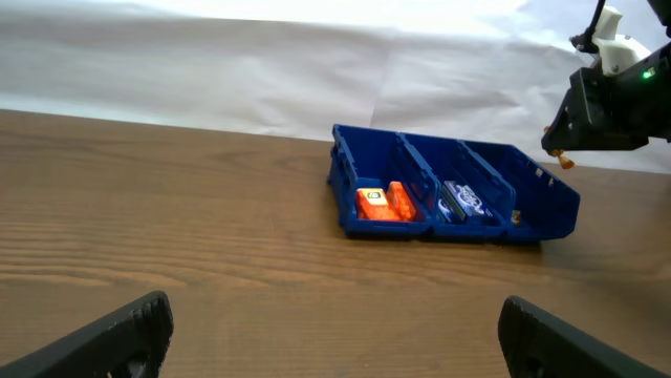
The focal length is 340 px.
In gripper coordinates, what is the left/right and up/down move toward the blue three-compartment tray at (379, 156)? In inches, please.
right by 1.9 inches / down by 4.4 inches
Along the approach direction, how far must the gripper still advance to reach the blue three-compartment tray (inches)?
about 16.3 inches
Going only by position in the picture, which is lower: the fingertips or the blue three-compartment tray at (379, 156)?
the fingertips
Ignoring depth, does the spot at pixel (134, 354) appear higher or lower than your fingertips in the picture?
lower
